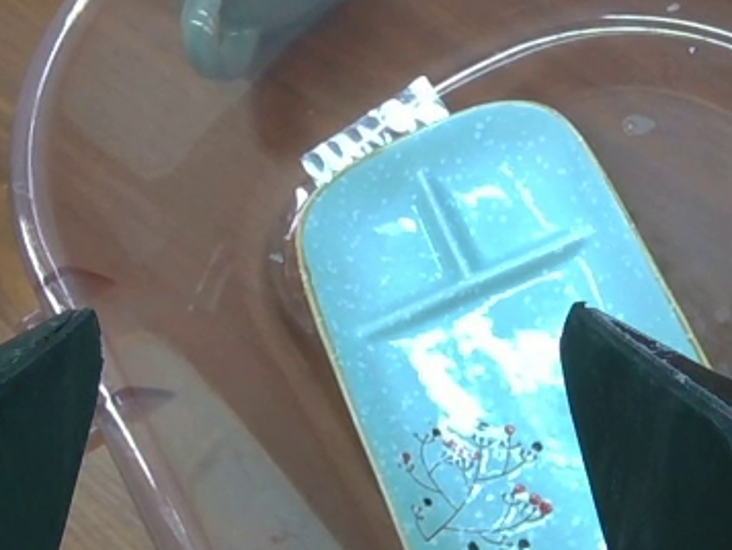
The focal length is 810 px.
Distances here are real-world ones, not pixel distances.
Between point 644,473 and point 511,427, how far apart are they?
0.752ft

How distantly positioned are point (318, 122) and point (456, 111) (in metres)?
0.070

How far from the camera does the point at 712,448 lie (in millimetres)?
93

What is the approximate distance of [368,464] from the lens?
1.170ft

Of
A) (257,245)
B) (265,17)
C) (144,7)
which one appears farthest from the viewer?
(257,245)

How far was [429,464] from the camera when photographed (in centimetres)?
33.7

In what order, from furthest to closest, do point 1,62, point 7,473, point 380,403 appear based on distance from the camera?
1. point 1,62
2. point 380,403
3. point 7,473

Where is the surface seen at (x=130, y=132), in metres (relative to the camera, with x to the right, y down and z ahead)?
(-0.085, -0.052, 0.286)

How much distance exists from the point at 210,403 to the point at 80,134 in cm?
10.0

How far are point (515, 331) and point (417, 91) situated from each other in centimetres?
12.8

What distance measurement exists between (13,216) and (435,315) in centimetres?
18.0

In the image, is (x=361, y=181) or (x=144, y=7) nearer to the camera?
(x=144, y=7)

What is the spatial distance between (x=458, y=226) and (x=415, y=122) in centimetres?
5.9

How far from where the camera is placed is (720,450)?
90 mm

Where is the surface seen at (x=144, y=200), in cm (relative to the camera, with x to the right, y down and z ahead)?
(-8.3, -2.8, 29.7)

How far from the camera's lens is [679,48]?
0.373 meters

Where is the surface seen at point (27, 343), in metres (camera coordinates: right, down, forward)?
(-0.051, 0.010, 0.121)

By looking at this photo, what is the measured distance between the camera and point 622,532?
122 millimetres

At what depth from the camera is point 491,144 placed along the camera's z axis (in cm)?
35.9

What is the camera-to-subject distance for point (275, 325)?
1.259 feet

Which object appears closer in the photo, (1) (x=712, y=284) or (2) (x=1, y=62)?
(1) (x=712, y=284)

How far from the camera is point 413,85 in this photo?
1.292ft
